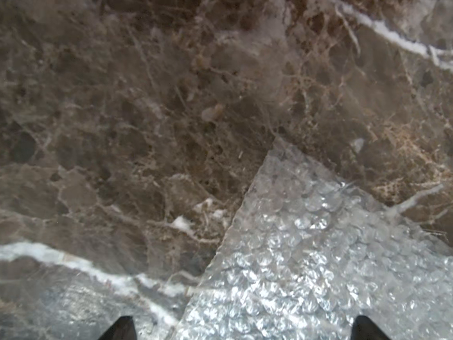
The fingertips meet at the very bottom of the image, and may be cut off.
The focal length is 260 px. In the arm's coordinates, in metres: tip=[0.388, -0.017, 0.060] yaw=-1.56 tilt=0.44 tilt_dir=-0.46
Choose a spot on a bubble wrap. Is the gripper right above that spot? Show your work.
Bubble wrap: at (315, 261)
Going straight down, the gripper lands at: (223, 275)
Gap right in the picture ≈ 0.053 m
Gap up in the picture ≈ 0.002 m
Picture right, in the arm's axes = (cos(yaw), sin(yaw)) = (cos(-1.56), sin(-1.56)) = (0.011, -1.000)
Picture up, in the arm's axes = (-sin(yaw), cos(yaw)) = (1.000, 0.011)
Move = gap right × picture right + gap up × picture up = 0.053 × (0.011, -1.000) + 0.002 × (1.000, 0.011) = (0.003, -0.053) m
New position = tip + move = (0.388, -0.017) + (0.003, -0.053) = (0.391, -0.070) m
Length of the move = √(0.003² + (-0.053)²) = 0.053 m
Lined up (within 0.02 m)? 0.053 ≥ 0.02, so no
